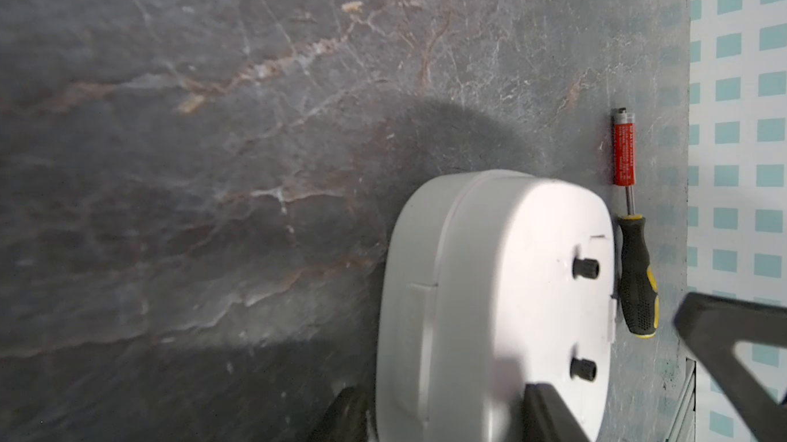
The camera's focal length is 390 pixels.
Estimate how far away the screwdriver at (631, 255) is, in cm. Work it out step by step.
True size ≈ 15.5 cm
Endpoints: (615, 112), (641, 337)
Apparent size = sqrt((641 - 615)^2 + (337 - 112)^2) = 226 px
Distance = focal length * true size / apparent size = 390 * 15.5 / 226 = 26.7 cm
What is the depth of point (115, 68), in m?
0.066
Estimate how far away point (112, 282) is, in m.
0.066
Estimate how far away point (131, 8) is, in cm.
6.7
